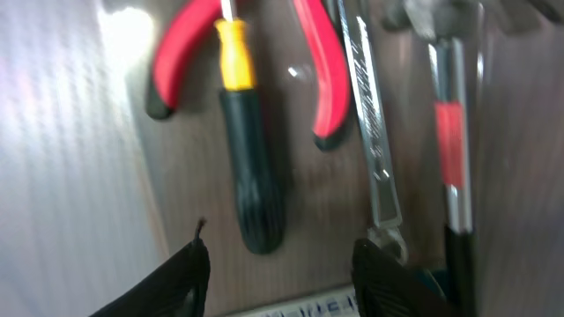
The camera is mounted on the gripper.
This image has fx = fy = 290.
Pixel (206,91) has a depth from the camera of 127 millimetres.
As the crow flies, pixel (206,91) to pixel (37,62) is 70 millimetres.
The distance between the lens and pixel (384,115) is 135 millimetres.
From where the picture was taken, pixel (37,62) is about 118 millimetres away.
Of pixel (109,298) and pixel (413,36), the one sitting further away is pixel (109,298).
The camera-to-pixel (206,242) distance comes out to 147 millimetres.
